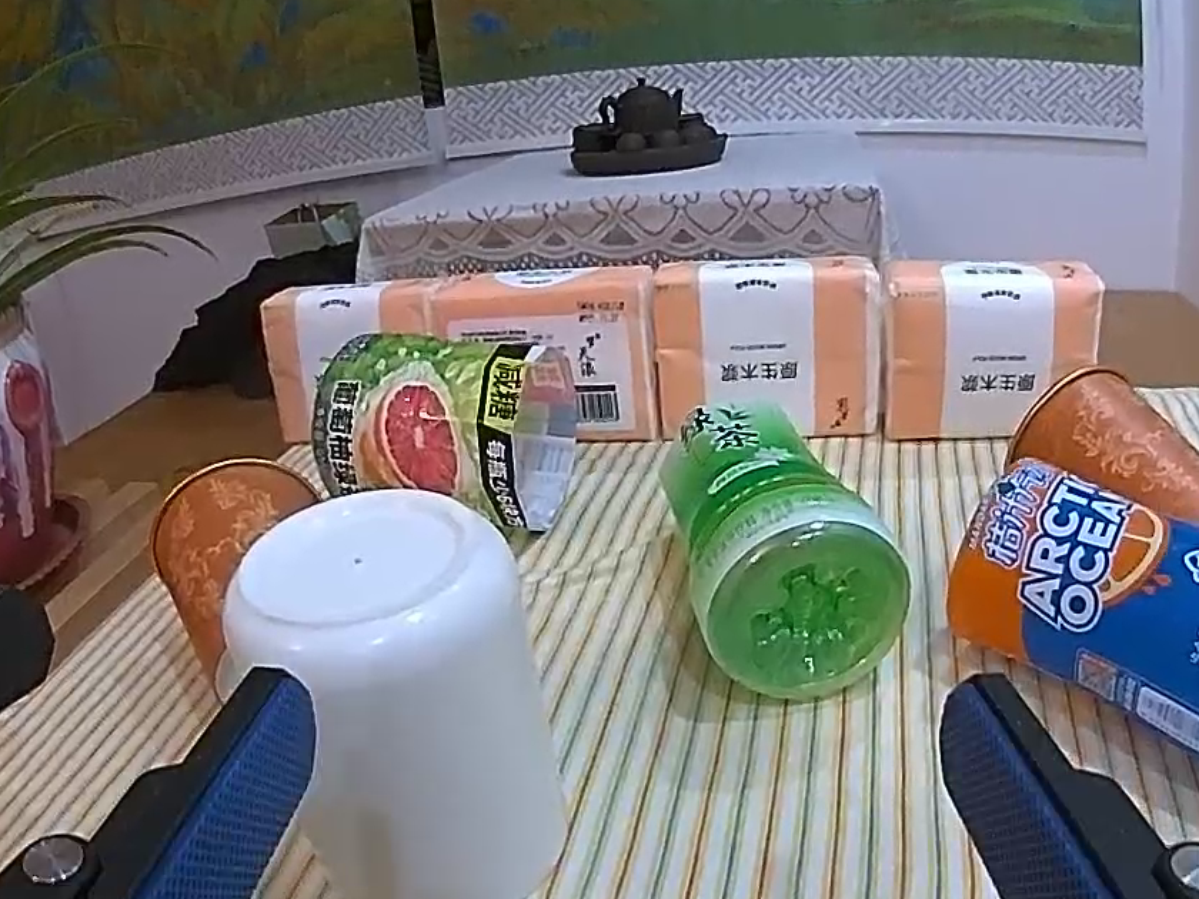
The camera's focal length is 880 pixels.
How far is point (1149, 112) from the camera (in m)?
1.472
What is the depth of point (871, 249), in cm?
103.2
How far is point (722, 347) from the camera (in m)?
0.430
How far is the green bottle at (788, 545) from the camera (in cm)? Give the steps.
True span ≈ 6.0 cm
Edge pixels: (688, 569), (883, 524)
Apparent span = √((883 - 688)² + (569 - 524)²) = 200 px
Distance = focal length × true span / apparent span = 880 × 6.0 / 200 = 26.4 cm
